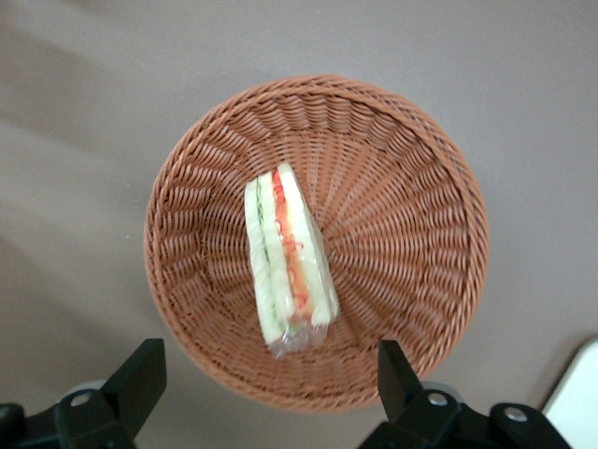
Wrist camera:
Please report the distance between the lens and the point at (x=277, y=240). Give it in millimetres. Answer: About 275 mm.
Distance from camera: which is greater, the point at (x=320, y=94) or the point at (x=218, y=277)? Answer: The point at (x=218, y=277).
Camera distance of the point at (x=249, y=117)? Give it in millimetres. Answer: About 304 mm.
